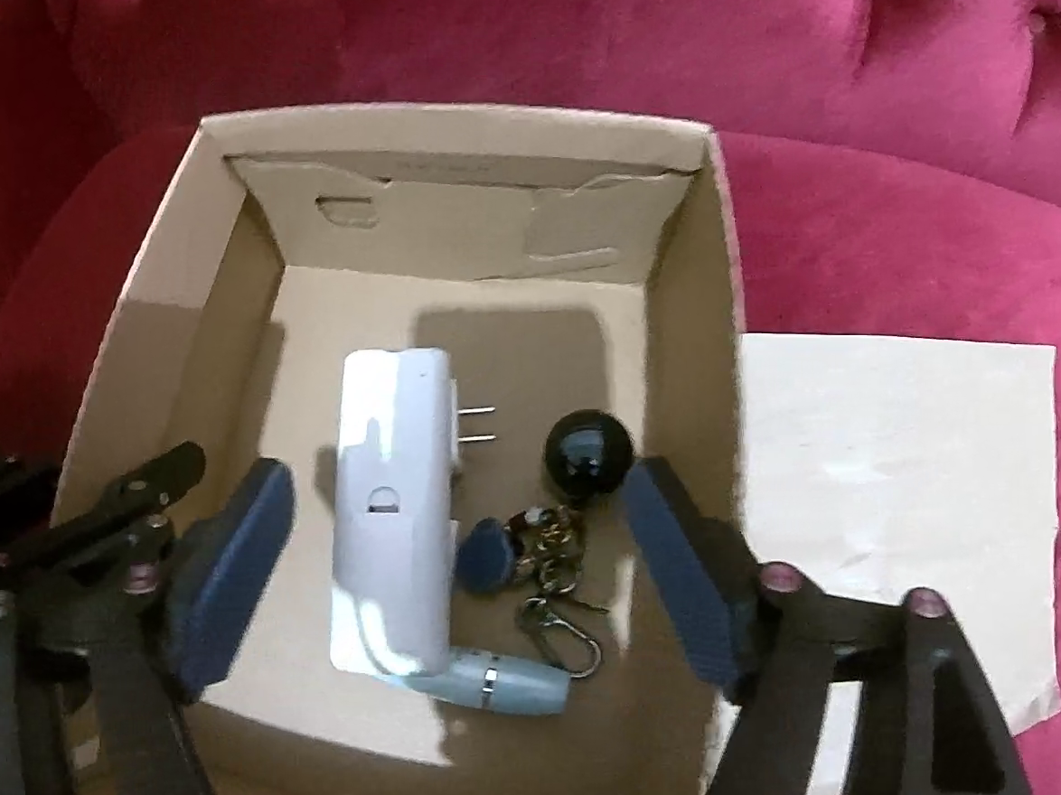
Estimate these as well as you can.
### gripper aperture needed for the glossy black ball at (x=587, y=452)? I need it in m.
Probably around 0.036 m.

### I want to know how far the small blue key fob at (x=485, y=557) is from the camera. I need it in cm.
About 21.7 cm.

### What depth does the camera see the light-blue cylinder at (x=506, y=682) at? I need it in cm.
It's roughly 17.9 cm from the lens.

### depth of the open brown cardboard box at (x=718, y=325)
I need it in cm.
Close to 16.2 cm.

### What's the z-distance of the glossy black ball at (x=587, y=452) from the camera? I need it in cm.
That's 20.7 cm.

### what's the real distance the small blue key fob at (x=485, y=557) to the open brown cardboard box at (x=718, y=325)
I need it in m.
Around 0.133 m.

